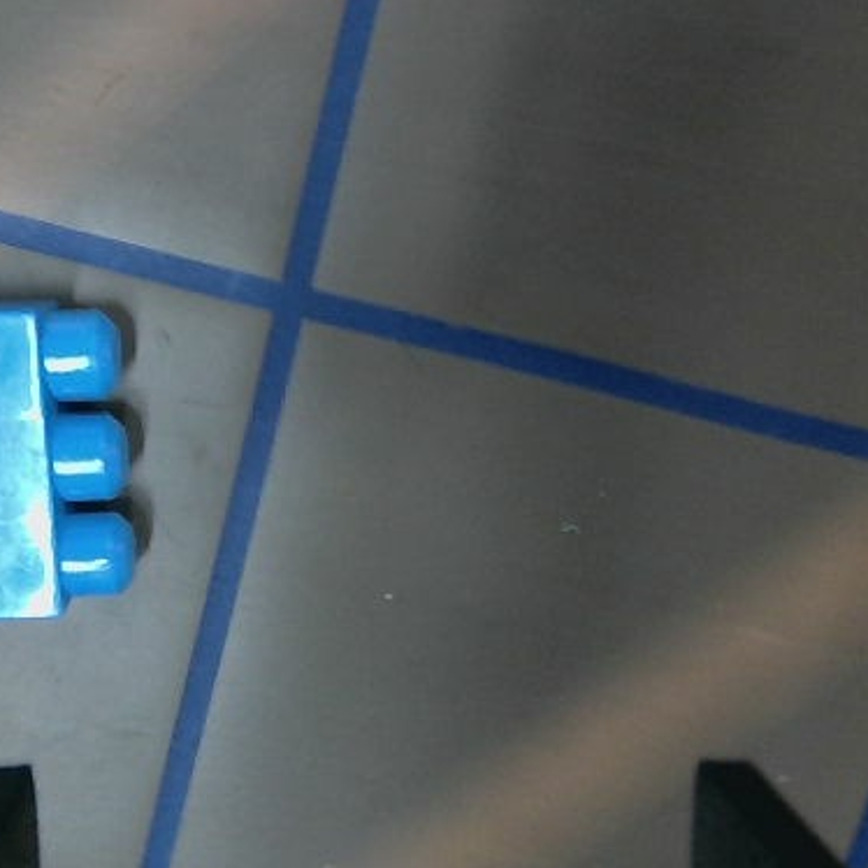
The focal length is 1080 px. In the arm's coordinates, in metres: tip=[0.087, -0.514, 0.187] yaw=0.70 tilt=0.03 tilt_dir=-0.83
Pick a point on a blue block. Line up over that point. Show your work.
Blue block: at (15, 460)
Going straight down, the gripper lands at: (328, 477)
Gap right in the image ≈ -0.094 m
Gap up in the image ≈ 0.015 m
Image right, in the arm's axes = (cos(yaw), sin(yaw)) = (cos(0.70), sin(0.70)) = (0.765, 0.644)
Image up, in the arm's axes = (-sin(yaw), cos(yaw)) = (-0.644, 0.765)
Move = gap right × image right + gap up × image up = -0.094 × (0.765, 0.644) + 0.015 × (-0.644, 0.765) = (-0.082, -0.049) m
Target = tip + move = (0.087, -0.514) + (-0.082, -0.049) = (0.005, -0.563) m
Length of the move = √((-0.082)² + (-0.049)²) = 0.096 m
Lined up before moving (within 0.02 m)? 0.096 ≥ 0.02, so no
